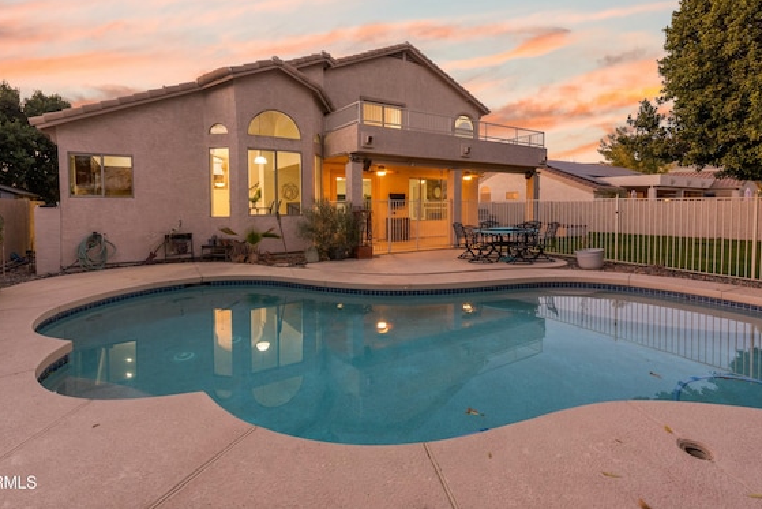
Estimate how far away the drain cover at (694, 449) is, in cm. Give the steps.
Edge pixels: (677, 442), (712, 456)
Real size: about 24.8 cm
Size in pixels = sqrt((712 - 677)^2 + (456 - 442)^2) = 38 px
Focal length: about 360 px
Distance from the camera = focal length * real size / size in pixels = 360 * 24.8 / 38 = 234.9 cm
